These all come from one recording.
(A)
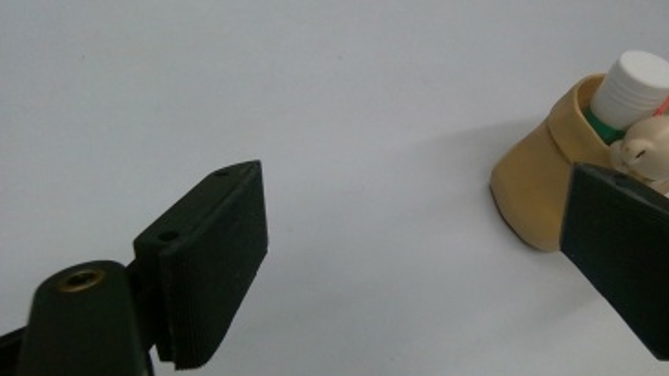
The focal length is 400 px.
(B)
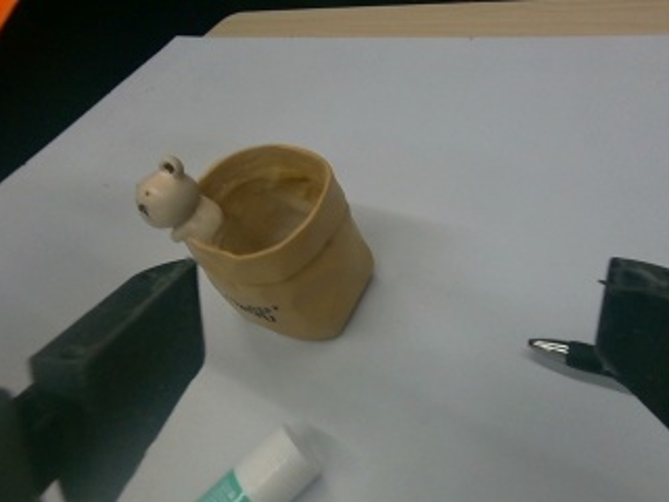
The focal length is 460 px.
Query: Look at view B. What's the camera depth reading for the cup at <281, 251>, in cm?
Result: Approximately 18.0 centimeters.
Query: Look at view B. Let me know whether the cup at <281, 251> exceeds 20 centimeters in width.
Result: No.
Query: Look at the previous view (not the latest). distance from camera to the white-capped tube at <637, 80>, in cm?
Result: Approximately 16.4 centimeters.
